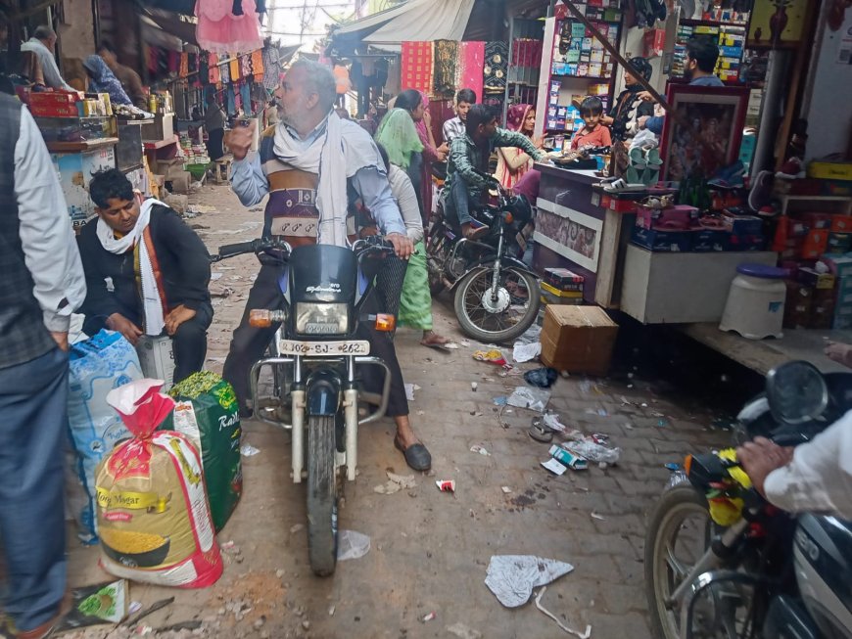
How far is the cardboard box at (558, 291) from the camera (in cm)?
576.2
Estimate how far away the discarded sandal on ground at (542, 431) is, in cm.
423.8
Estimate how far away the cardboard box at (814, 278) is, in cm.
476.2
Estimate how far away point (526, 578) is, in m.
2.900
